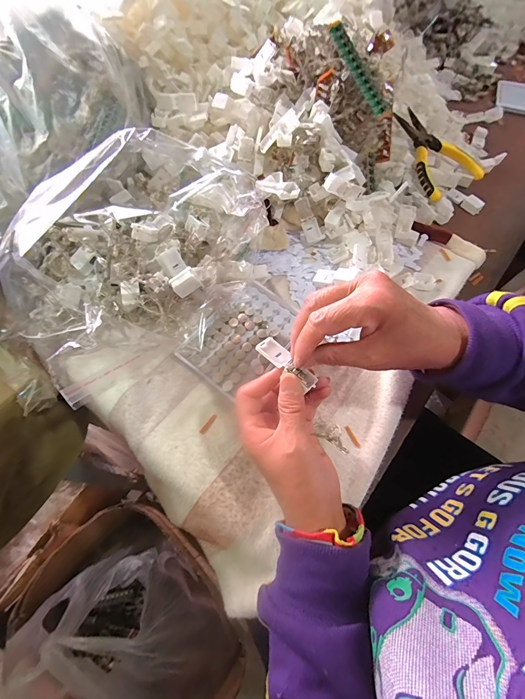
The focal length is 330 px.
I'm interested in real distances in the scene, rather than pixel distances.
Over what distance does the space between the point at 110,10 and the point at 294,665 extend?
757 mm

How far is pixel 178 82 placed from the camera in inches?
19.10

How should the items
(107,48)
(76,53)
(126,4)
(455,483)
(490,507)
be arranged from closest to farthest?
(490,507), (455,483), (76,53), (107,48), (126,4)

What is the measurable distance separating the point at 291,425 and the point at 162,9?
23.92 inches

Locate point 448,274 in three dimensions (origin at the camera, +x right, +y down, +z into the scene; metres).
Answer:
(0.235, -0.094, 0.412)

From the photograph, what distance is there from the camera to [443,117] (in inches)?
21.44

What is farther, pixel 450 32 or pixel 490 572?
pixel 450 32

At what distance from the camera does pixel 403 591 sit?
21.9cm

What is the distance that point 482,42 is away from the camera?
656mm

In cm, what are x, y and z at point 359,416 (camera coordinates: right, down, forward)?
(9.9, 6.8, 33.3)

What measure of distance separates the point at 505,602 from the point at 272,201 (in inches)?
16.60

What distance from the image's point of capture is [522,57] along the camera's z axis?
680mm

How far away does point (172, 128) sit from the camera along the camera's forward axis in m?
0.442

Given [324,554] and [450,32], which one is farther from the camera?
[450,32]

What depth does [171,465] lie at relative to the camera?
1.008 ft

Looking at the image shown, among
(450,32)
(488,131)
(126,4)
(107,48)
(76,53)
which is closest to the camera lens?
(76,53)

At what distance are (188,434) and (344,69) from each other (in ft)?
1.539

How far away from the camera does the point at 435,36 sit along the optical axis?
0.625m

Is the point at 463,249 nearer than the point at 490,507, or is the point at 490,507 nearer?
the point at 490,507

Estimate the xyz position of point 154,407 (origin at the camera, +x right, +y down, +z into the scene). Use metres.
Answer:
(-0.110, 0.059, 0.331)

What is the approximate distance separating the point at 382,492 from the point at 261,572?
411 millimetres

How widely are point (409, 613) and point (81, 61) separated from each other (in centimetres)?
58.3

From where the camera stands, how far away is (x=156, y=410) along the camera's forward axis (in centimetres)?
33.0
